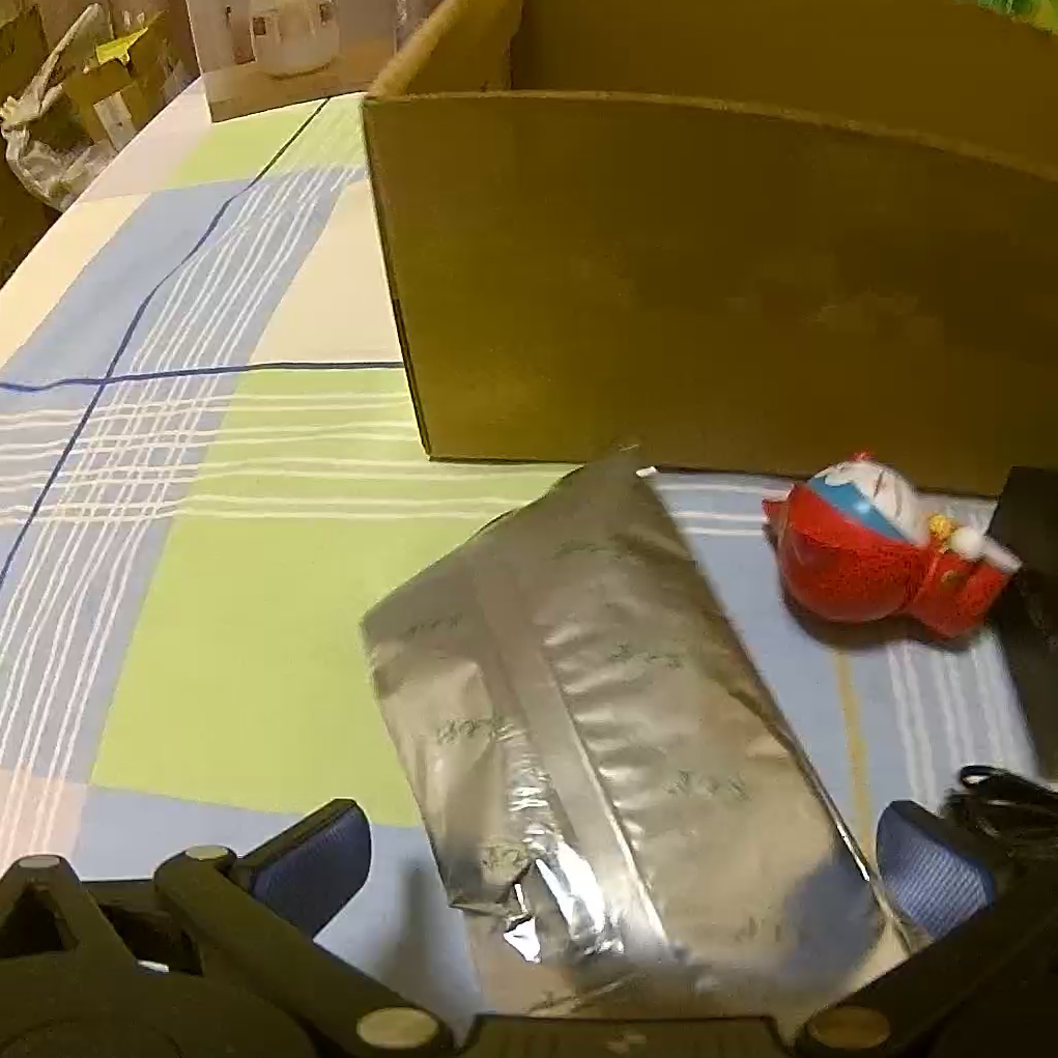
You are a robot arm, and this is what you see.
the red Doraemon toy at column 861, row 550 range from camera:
188 millimeters
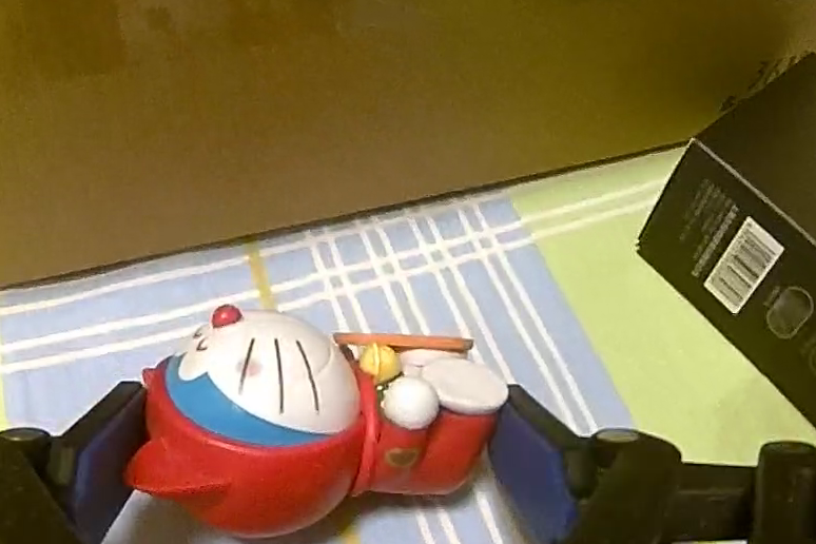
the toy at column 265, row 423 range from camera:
126 millimeters
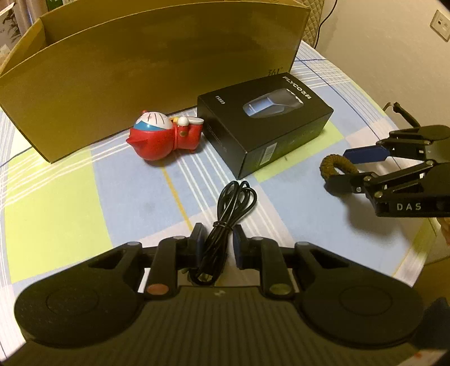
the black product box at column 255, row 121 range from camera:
176 millimeters
